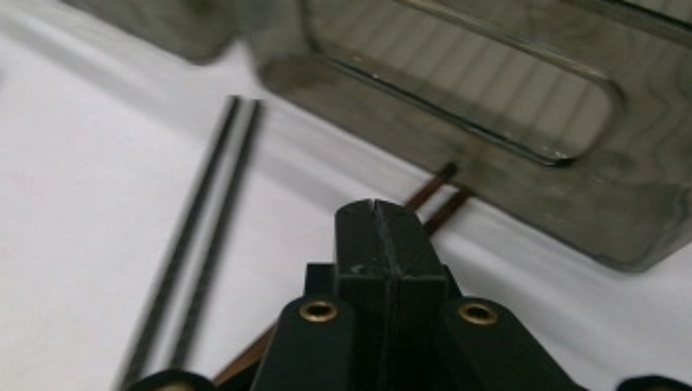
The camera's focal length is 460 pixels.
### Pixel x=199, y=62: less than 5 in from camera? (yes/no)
No.

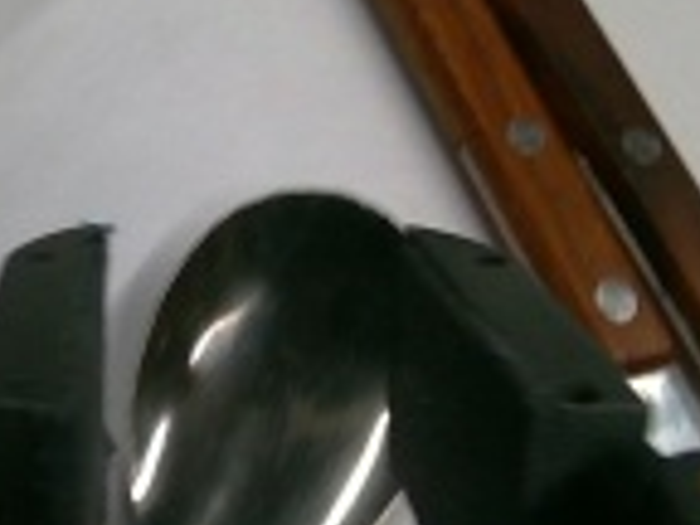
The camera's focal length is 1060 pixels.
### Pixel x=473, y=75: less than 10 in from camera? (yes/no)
Yes.

